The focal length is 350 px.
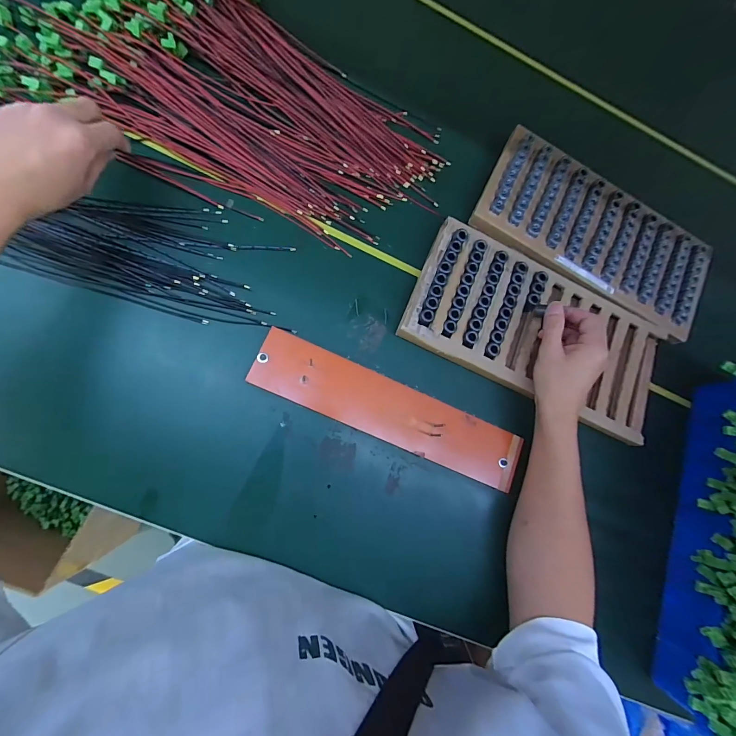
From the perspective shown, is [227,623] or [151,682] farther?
[227,623]

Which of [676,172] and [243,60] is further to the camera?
[676,172]

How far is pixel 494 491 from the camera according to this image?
0.44m

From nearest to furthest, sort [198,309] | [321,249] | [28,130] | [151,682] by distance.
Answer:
[151,682]
[28,130]
[198,309]
[321,249]

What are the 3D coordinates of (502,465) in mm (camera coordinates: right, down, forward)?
(169, 123, 441)

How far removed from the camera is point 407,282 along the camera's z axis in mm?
470

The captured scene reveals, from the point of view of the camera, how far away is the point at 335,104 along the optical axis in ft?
1.56

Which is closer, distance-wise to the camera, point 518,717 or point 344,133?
point 518,717

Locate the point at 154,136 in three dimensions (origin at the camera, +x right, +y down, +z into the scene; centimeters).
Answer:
(-26.0, -28.2, 42.7)

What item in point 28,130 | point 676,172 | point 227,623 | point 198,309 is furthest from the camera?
point 676,172

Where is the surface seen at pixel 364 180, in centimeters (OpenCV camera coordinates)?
(-0.5, -25.7, 48.1)

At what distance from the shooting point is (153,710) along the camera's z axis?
0.17 meters

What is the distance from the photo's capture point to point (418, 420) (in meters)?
0.43

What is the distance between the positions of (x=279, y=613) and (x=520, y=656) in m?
0.25

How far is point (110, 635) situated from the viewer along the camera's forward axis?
19.8cm

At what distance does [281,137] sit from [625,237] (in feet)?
1.68

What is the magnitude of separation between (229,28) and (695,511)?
32.70 inches

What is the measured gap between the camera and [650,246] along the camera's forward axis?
1.746ft

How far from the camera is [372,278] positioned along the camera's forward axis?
0.46 metres

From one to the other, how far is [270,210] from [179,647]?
0.44 metres

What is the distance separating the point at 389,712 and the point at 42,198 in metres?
0.48

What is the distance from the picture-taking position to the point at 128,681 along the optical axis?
0.571 feet

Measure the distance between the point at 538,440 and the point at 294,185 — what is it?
44.1 centimetres
